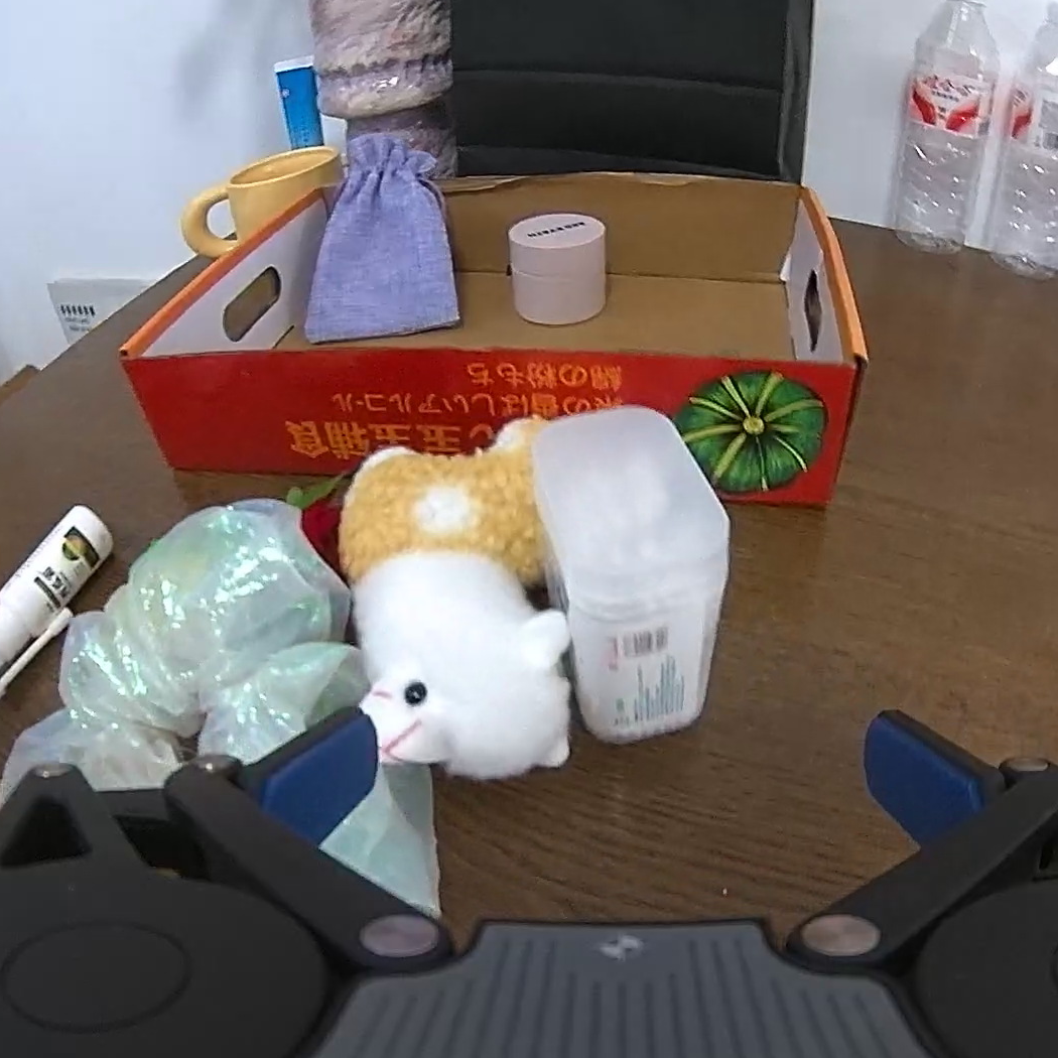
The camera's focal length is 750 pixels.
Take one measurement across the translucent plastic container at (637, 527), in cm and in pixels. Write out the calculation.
Physical span ~ 9.8 cm
Edges: (618, 408), (663, 732)
Apparent span = sqrt((663 - 618)**2 + (732 - 408)**2) = 327 px
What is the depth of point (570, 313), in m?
0.417
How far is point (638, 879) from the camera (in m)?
0.201
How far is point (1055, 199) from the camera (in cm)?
45.8
